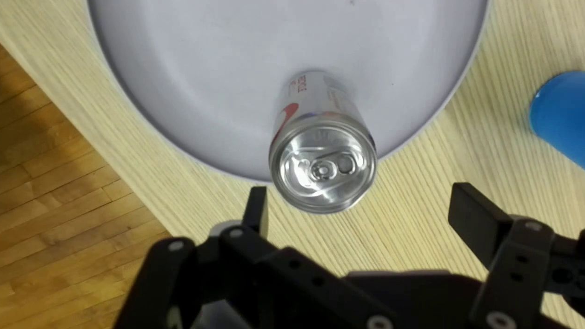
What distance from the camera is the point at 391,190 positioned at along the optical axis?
0.978ft

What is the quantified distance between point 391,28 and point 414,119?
70mm

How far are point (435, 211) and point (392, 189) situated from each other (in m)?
0.05

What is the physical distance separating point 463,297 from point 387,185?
21.5 centimetres

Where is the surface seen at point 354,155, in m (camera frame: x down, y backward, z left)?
(-0.005, -0.168, -0.031)

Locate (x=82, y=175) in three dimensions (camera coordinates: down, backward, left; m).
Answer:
(0.036, -1.094, 0.674)

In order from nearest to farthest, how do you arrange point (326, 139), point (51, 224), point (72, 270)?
point (326, 139) < point (51, 224) < point (72, 270)

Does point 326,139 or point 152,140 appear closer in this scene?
point 326,139

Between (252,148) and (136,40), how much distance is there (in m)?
0.11

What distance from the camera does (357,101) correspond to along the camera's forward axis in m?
0.26

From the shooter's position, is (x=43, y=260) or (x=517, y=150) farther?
(x=43, y=260)

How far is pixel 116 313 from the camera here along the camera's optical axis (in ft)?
4.41

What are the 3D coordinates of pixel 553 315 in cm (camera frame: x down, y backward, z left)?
(15.8, -35.5, -27.2)

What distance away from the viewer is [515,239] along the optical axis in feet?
0.33

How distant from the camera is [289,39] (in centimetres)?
24.3

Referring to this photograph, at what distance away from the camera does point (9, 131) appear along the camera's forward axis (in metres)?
1.04

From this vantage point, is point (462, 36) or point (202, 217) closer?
point (462, 36)

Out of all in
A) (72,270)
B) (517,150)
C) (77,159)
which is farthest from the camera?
(72,270)

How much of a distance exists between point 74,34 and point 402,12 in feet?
0.77

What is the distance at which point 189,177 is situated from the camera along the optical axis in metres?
0.29

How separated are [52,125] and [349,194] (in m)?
1.14

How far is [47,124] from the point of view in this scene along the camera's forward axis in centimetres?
101.9

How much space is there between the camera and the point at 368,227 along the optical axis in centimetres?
31.4
